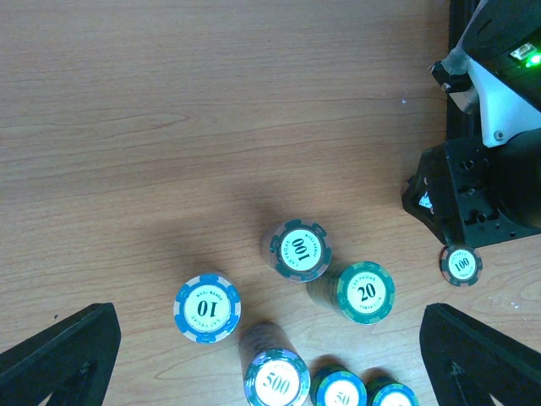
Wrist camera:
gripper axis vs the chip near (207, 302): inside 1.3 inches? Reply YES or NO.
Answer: NO
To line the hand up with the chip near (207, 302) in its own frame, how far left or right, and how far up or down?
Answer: left 1.4 inches / down 2.5 inches
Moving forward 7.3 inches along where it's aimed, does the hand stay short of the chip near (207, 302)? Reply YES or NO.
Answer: NO
